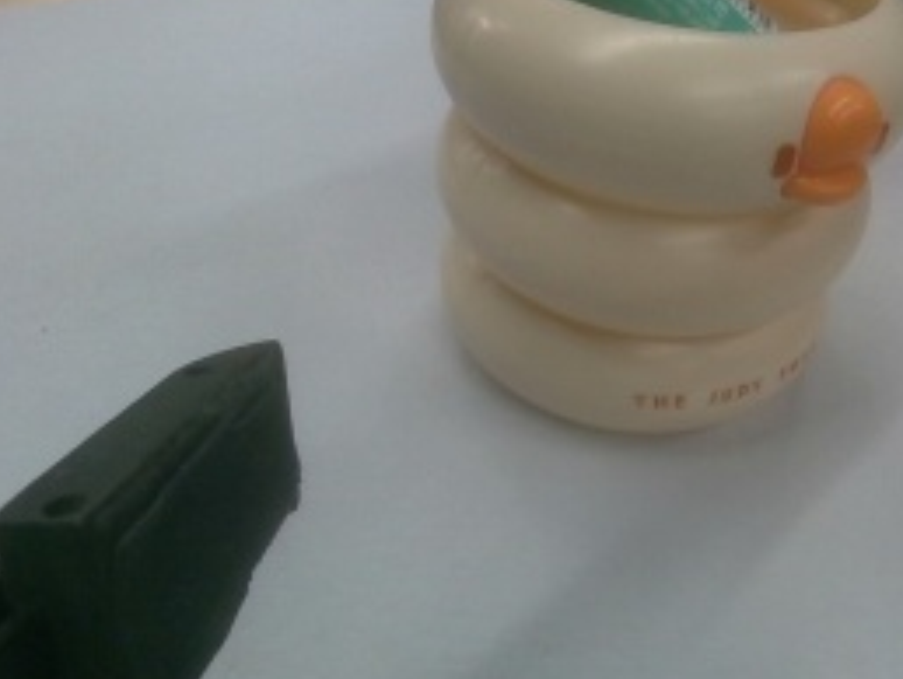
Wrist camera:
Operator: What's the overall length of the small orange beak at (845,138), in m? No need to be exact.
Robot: 0.02
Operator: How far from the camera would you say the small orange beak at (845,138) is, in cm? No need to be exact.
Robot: 13
